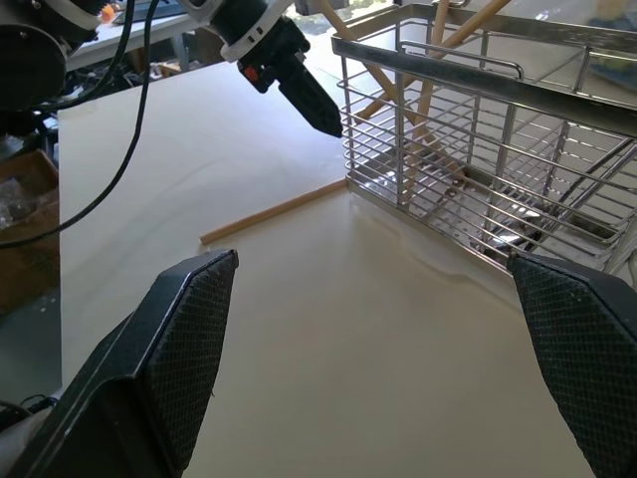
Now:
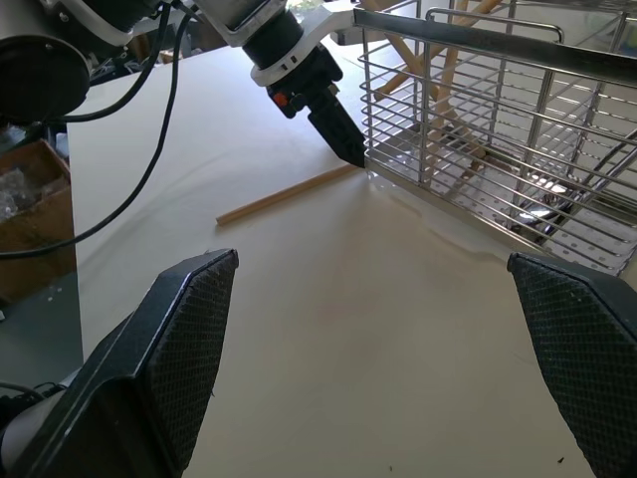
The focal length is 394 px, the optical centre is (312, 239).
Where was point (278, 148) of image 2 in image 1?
[264, 167]
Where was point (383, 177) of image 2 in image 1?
[365, 199]
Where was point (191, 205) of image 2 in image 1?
[176, 223]
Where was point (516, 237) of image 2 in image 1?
[489, 261]
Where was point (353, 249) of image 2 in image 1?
[332, 270]
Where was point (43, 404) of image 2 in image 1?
[22, 422]
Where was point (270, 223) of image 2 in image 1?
[252, 242]
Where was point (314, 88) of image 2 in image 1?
moved
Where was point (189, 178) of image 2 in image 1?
[176, 196]
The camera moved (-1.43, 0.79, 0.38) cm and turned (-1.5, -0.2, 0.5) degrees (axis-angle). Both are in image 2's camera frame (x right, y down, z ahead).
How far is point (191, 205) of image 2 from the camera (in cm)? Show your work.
Same point in image 1: (176, 223)
Lens distortion: small
Corrected for the turn = (176, 223) rotated by (1.5, 0.2, -0.5) degrees = (177, 214)
Parallax in x = 177 - 191 = -14 px
Pixels from centre = 177 - 312 = -135 px
Depth = (focal length * move right - pixels from centre * move ahead) / parallax = (394 * (-1.43) - (-135) * 0.38) / (-14) = (-563.42 - (-51.3)) / (-14) = -512.12 / (-14) = 36.6 cm
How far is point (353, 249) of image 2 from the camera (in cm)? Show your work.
Same point in image 1: (332, 270)
Lens distortion: small
Corrected for the turn = (332, 270) rotated by (1.5, 0.2, -0.5) degrees = (334, 259)
Parallax in x = 334 - 353 = -19 px
Pixels from centre = 334 - 312 = 22 px
Depth = (focal length * move right - pixels from centre * move ahead) / parallax = (394 * (-1.43) - 22 * 0.38) / (-19) = (-563.42 - 8.36) / (-19) = -571.78 / (-19) = 30.1 cm
